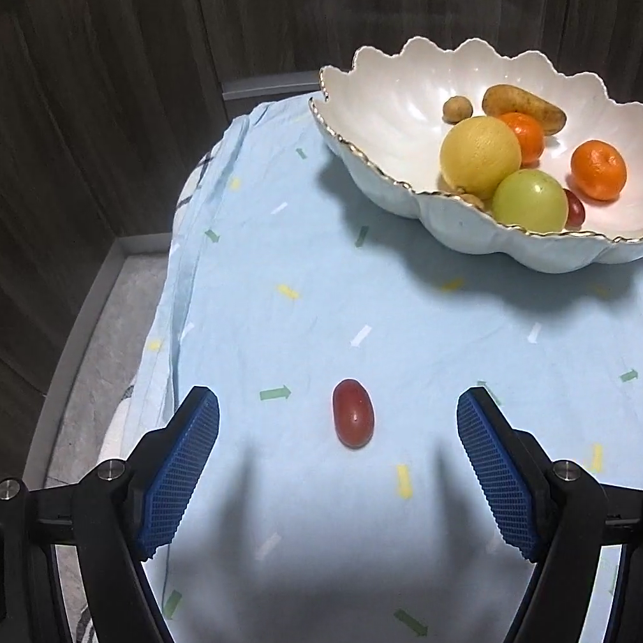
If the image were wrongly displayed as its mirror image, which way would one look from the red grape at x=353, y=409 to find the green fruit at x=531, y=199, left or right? Left
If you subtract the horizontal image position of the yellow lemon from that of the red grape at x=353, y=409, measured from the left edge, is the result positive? No
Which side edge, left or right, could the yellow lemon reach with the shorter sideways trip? Right
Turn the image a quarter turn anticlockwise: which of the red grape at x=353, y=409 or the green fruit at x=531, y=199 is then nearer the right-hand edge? The red grape
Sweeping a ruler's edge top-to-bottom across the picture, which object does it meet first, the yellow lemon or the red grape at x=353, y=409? The yellow lemon
